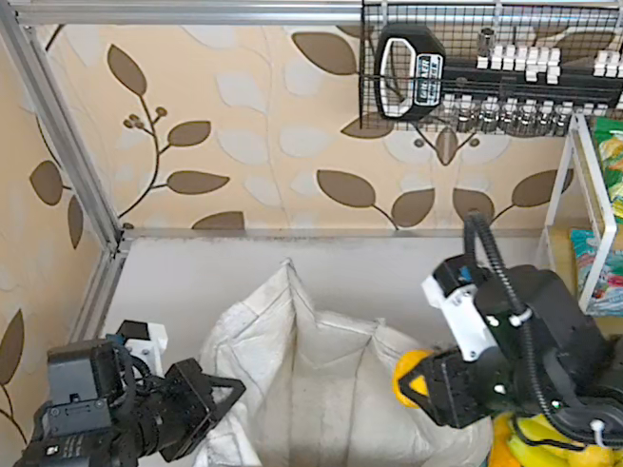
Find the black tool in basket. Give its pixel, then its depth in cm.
(413, 74), 85.1 cm
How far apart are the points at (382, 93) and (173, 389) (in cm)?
43.7
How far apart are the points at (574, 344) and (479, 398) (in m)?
0.116
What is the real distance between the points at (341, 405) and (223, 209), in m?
0.451
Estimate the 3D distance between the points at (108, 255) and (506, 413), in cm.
92.8
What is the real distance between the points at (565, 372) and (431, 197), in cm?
73.5
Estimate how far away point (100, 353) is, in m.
0.626
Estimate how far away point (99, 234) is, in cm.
123.6
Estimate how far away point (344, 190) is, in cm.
119.7
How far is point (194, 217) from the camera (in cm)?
124.8
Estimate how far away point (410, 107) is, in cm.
88.4
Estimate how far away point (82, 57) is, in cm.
101.2
